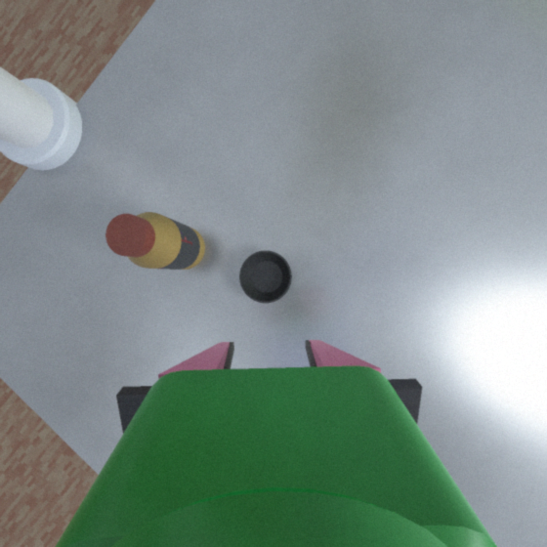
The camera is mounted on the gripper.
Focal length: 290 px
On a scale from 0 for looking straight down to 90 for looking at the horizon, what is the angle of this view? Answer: About 6 degrees
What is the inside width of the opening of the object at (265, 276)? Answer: About 5 cm
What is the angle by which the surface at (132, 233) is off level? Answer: About 0 degrees
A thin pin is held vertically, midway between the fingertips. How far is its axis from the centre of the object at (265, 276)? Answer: About 4 cm
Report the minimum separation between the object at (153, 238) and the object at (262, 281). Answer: About 4 cm
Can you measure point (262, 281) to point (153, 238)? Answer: About 12 cm
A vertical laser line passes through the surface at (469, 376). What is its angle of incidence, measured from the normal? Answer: About 0 degrees
